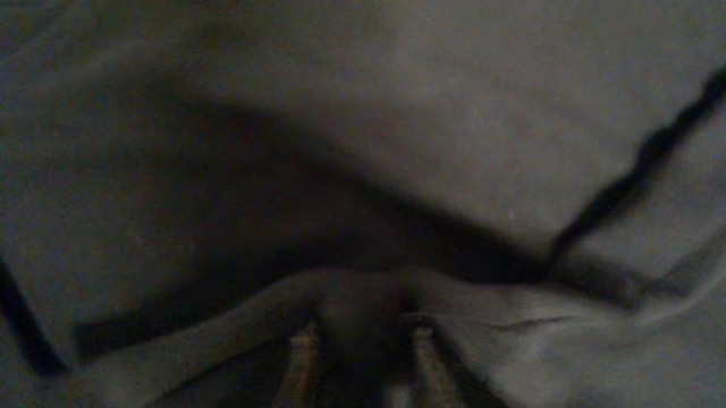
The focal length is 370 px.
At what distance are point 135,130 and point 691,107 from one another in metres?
0.24

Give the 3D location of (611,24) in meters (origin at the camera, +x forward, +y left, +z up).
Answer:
(0.159, -0.107, 0.079)

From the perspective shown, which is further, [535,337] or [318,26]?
[318,26]

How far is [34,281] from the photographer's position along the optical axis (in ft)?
0.51

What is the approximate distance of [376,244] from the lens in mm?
155

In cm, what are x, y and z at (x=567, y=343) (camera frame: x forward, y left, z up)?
(14.3, -7.9, -5.5)

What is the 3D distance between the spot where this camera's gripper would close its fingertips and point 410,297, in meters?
0.06

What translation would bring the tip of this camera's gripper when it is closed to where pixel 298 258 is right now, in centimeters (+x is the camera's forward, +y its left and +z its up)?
(6.0, 2.7, 1.1)

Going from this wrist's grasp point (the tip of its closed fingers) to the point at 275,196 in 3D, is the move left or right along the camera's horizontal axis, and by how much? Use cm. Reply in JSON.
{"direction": "left", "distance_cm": 3.8}

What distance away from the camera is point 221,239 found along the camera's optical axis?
0.16 meters

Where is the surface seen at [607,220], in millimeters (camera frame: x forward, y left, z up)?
(148, -98, -6)

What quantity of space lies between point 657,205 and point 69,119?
0.25 metres

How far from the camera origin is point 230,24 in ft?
0.54

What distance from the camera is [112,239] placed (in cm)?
15.7

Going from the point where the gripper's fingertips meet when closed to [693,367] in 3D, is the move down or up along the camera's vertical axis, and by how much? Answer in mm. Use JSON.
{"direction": "down", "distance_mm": 31}

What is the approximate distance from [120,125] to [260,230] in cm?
8.0

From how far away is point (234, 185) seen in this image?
15.9cm

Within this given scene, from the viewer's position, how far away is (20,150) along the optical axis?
0.16 metres

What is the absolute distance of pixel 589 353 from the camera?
14.4 cm

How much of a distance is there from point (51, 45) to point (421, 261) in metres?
0.19

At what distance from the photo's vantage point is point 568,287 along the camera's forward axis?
0.14 meters

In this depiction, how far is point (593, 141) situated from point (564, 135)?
13 mm

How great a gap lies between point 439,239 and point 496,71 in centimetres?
7.7
